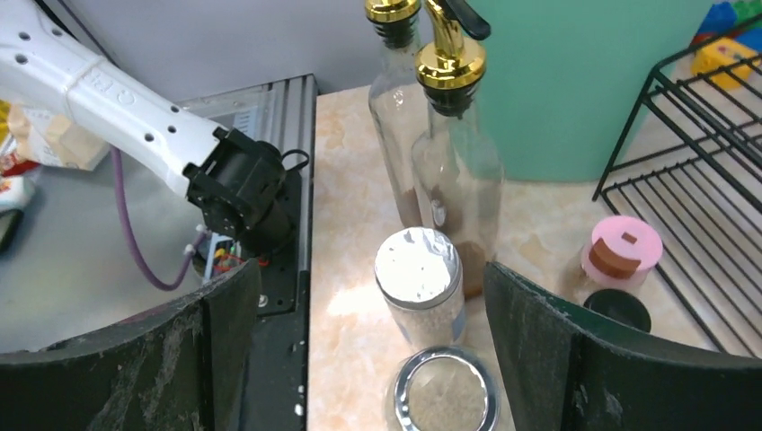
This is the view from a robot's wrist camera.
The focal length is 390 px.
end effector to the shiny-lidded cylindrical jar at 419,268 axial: 57 mm
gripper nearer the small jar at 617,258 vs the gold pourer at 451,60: the gold pourer
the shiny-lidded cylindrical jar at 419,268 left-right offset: 29 mm to the right
